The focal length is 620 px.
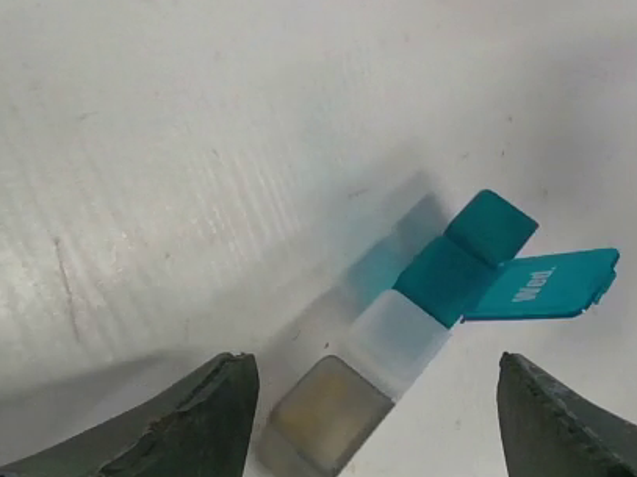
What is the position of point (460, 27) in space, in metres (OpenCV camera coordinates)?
(0.056, -0.083, 0.244)

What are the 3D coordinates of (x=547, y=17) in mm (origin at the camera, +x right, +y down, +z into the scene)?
(106, -102, 285)

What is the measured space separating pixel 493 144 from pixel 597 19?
0.12 meters

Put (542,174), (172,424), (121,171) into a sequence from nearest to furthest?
(172,424) → (121,171) → (542,174)

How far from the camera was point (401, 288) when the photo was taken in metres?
0.19

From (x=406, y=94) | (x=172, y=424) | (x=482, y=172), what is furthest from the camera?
(x=482, y=172)

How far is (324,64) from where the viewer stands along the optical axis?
199 millimetres

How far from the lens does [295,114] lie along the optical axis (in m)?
0.19

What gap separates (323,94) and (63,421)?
119 mm

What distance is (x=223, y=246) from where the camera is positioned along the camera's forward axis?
6.73 inches

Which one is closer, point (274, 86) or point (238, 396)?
point (238, 396)

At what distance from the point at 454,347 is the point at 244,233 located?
0.10 m

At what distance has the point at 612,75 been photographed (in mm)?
324

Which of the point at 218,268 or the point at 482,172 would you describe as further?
the point at 482,172

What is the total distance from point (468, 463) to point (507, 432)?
10.9 centimetres

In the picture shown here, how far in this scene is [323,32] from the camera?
19.9 centimetres

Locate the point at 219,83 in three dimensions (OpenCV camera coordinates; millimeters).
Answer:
(-27, -42, 174)

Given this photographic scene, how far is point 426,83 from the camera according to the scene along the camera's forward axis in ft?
0.75

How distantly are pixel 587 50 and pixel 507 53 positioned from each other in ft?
0.24

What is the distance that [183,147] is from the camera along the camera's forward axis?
0.17 meters

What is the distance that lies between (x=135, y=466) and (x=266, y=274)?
0.10m

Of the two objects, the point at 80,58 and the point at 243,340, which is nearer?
the point at 80,58

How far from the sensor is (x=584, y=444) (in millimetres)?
83
